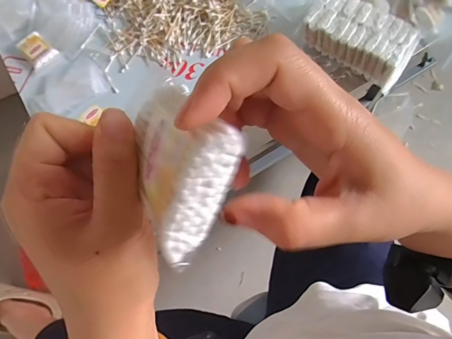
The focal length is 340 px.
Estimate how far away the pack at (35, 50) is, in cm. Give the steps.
Opposite edges: (27, 35), (48, 62)
True size ≈ 7.2 cm
Apparent size = √((48 − 27)² + (62 − 35)²) = 34 px
Distance from the camera = focal length × true size ÷ apparent size = 340 × 7.2 ÷ 34 = 72.0 cm
